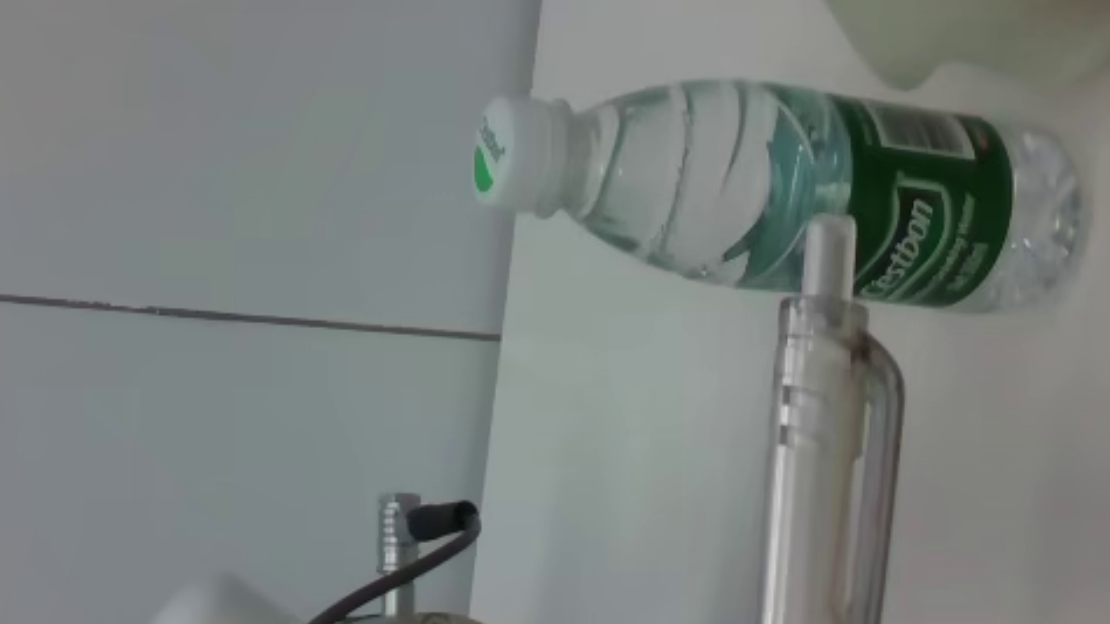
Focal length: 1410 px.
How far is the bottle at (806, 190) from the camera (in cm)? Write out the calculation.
Actual size ~ 18.0 cm
Edge pixels: (478, 153), (1084, 223)
Apparent size = sqrt((1084 - 478)**2 + (223 - 153)**2) = 610 px
Depth = focal length * actual size / apparent size = 1410 * 18.0 / 610 = 41.6 cm
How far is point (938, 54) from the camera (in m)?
0.412
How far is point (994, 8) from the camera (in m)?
0.412
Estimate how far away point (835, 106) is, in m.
0.401
